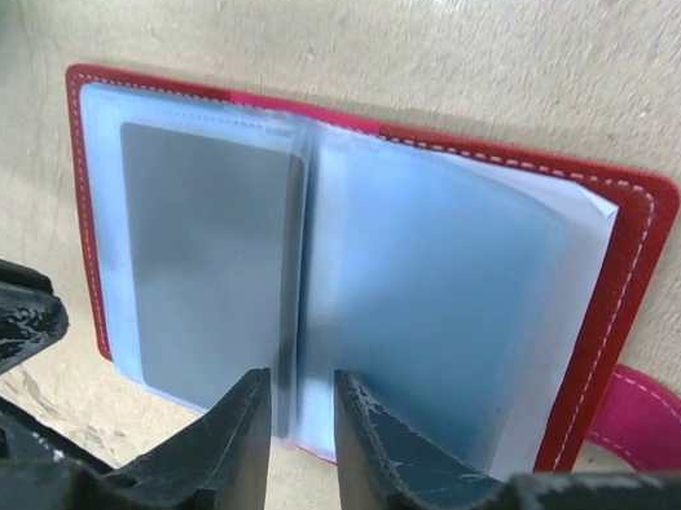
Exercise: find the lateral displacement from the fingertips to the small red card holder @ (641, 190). 6.2 cm to the right
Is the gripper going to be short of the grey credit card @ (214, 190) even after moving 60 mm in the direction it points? no
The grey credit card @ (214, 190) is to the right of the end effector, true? no
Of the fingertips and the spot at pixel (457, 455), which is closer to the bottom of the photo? the spot at pixel (457, 455)
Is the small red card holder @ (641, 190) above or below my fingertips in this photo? above
